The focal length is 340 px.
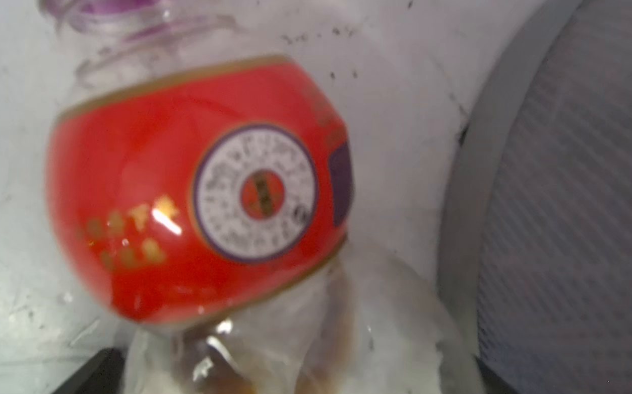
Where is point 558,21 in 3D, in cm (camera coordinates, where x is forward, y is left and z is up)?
(11.6, -7.7, 5.3)

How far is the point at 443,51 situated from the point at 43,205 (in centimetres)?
12.6

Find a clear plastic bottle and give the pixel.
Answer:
(197,201)

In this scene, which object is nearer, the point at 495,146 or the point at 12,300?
the point at 12,300

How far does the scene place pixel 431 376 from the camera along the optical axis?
88 mm

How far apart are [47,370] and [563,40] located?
0.174 m

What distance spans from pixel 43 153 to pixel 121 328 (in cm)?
4.9

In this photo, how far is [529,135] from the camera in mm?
104

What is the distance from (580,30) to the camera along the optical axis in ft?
0.350

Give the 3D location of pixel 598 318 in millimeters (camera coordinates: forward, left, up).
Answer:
(83, -60, -24)

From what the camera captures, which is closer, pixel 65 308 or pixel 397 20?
pixel 65 308

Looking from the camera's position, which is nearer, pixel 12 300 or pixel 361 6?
pixel 12 300

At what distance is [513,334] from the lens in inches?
4.11

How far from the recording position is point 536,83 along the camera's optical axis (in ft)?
0.359

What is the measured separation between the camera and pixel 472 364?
8.8 centimetres

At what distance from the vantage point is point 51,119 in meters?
0.077

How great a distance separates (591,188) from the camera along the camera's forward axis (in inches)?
3.40

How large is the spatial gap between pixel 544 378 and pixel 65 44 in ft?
0.473

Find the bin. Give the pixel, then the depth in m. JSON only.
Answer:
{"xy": [611, 191], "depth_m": 0.083}
